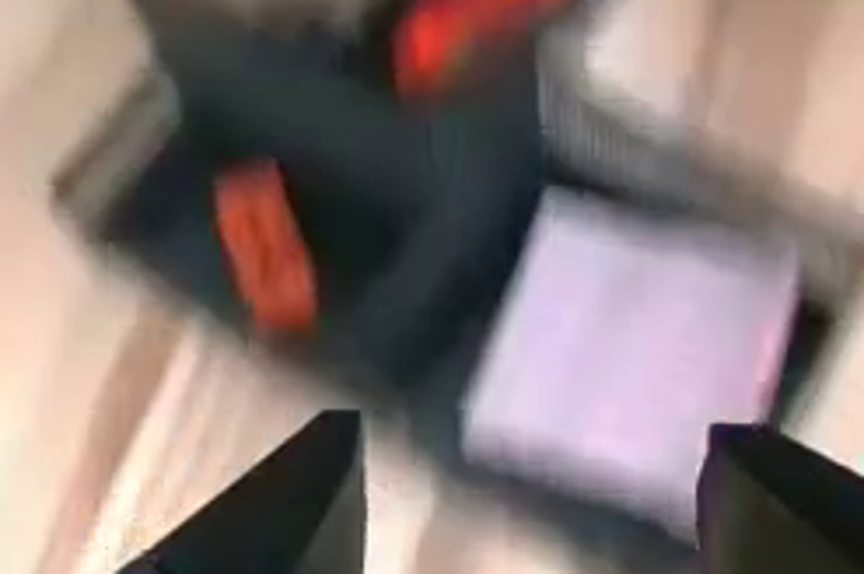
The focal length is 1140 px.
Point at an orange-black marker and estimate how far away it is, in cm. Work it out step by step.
Pixel: (260, 239)
Endpoints: (237, 165), (294, 335)
Apparent size = sqrt((294 - 237)^2 + (335 - 165)^2) = 179 px
Actual size ≈ 5.6 cm
Depth = focal length * actual size / apparent size = 1140 * 5.6 / 179 = 35.7 cm
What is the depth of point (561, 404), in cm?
30.9
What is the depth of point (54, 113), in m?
0.37
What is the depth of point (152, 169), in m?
0.36
